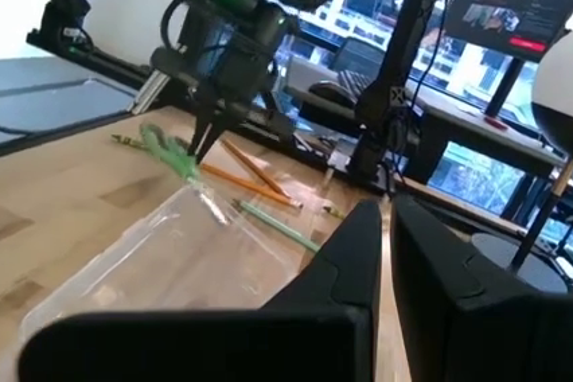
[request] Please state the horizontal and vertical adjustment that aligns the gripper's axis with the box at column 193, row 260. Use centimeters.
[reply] The gripper should go 14.7cm to the left and 18.6cm down.
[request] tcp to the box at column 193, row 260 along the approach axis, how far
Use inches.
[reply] I'd say 9.4in.
